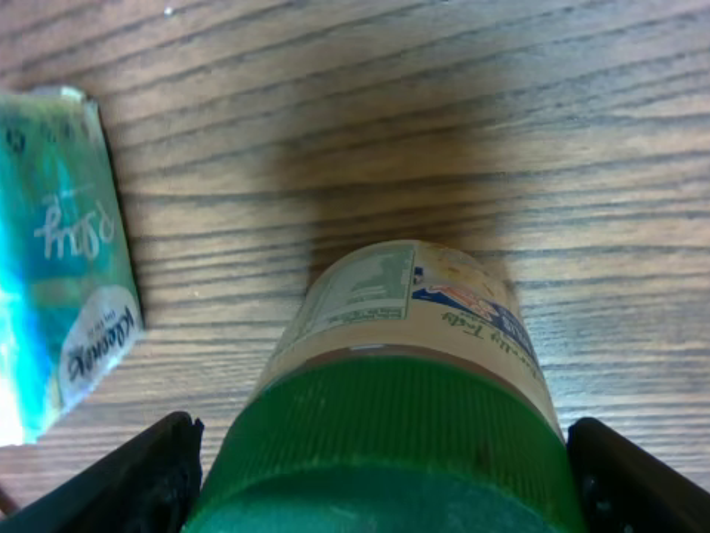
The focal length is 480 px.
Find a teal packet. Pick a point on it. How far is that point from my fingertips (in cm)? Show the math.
Where the fingertips would meet: pixel (395, 440), depth ≈ 9.5 cm
Teal packet: pixel (34, 311), depth ≈ 10.2 cm
Forward = object depth − fingertip depth = 10.2 − 9.5 = 0.7 cm
Right of the fingertips ≈ -7.8 cm
Down from the fingertips ≈ -2.5 cm
Distance = √(forward² + right² + down²) = √(0.7² + (-7.8)² + (-2.5)²) = 8.2 cm
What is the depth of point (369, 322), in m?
0.091
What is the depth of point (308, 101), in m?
0.124
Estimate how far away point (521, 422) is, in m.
0.078
